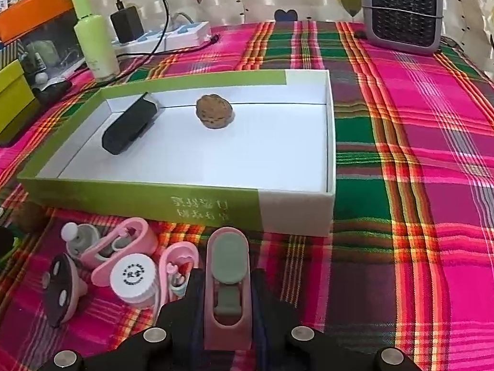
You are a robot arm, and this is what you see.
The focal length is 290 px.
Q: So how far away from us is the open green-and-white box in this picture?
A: approximately 146 millimetres
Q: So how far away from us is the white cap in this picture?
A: approximately 143 millimetres
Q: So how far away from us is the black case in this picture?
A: approximately 249 millimetres
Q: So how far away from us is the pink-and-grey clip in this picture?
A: approximately 108 millimetres
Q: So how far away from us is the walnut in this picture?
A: approximately 232 millimetres
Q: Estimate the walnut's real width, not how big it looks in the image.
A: approximately 33 millimetres
